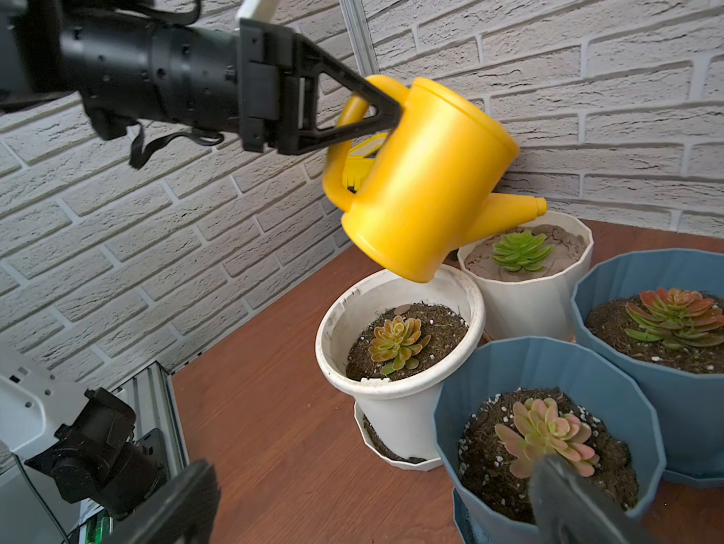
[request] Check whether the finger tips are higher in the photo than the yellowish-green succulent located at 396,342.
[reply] no
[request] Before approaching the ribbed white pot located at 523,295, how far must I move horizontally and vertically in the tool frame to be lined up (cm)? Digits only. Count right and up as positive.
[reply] (+14.7, -6.7)
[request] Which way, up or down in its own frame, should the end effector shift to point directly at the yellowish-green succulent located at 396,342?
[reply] down
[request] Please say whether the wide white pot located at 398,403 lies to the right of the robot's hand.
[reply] yes
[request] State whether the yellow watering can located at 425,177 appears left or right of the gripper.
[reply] right
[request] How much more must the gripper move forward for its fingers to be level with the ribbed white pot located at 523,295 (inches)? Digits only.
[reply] 9.3
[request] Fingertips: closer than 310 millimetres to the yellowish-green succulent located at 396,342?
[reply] yes
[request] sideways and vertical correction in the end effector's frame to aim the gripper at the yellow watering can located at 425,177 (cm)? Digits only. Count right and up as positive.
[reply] (+3.2, +5.1)
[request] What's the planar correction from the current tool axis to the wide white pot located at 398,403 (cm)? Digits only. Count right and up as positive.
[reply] (+1.7, -11.8)
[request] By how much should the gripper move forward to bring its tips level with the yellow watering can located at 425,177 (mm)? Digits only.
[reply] 172
